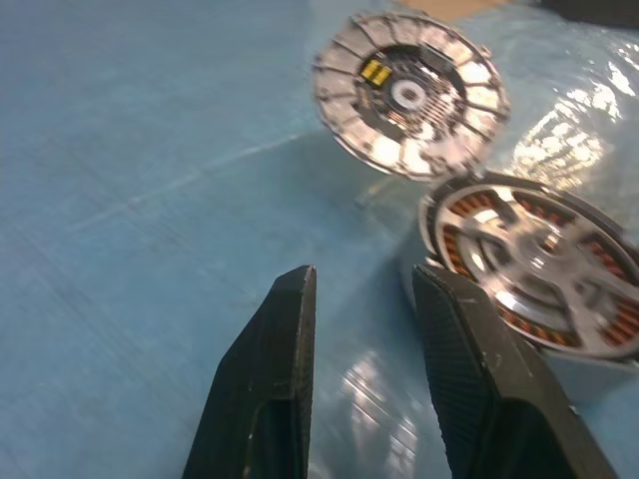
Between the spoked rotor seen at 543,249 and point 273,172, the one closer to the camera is the spoked rotor seen at 543,249.
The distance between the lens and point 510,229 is 146 mm.
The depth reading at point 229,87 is 246 mm.
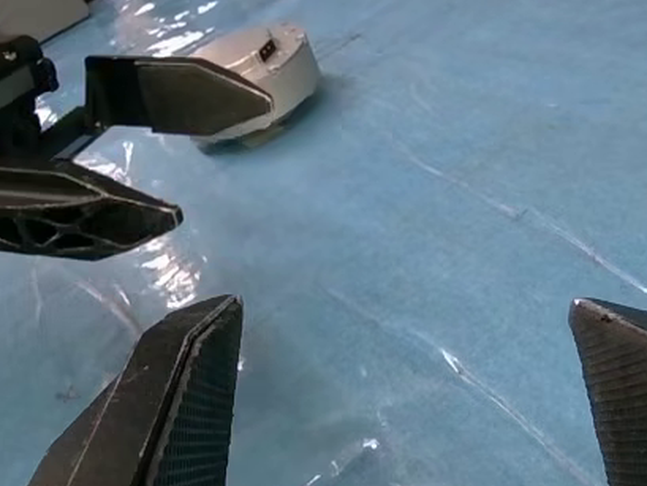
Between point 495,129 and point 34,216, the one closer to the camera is point 34,216.
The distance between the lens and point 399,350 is 201 mm.
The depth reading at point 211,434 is 82 mm.
